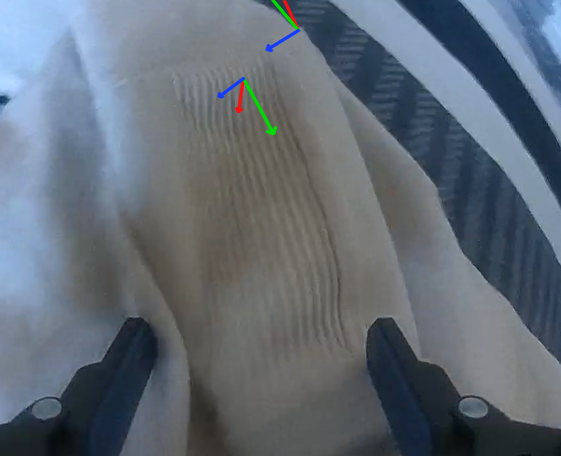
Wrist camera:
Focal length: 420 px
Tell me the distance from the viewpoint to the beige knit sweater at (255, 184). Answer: 135 mm
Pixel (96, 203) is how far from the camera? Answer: 119 mm
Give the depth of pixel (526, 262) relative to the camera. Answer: 308 mm
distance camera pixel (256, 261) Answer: 129 mm
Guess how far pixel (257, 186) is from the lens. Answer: 135 mm
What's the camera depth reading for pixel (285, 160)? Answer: 137 mm
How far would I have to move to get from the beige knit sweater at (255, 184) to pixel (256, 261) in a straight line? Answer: 25 mm
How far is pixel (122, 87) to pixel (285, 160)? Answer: 59 mm
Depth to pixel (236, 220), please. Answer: 131 mm
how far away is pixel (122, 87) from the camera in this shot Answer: 121 mm
